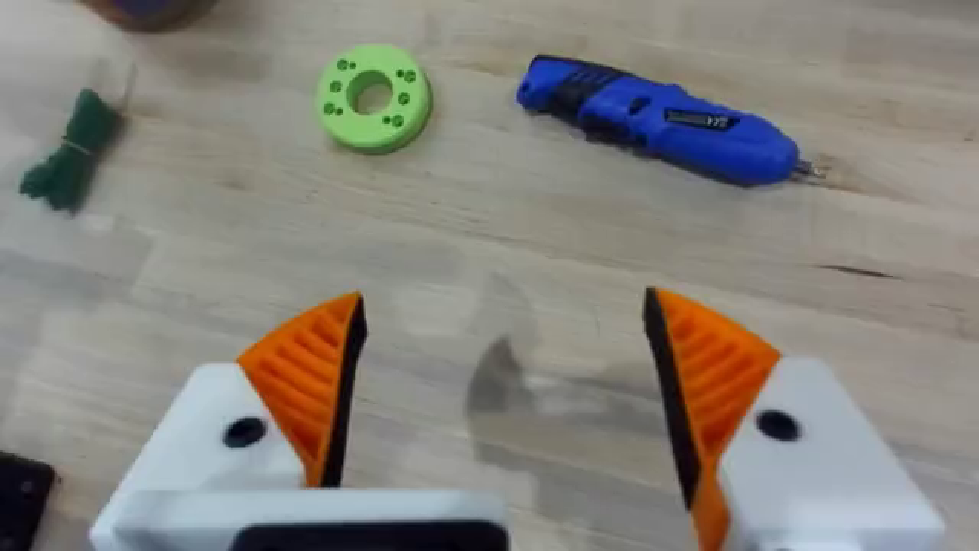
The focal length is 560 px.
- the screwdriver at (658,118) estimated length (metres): 0.22
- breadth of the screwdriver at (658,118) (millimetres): 52
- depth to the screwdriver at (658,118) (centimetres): 39
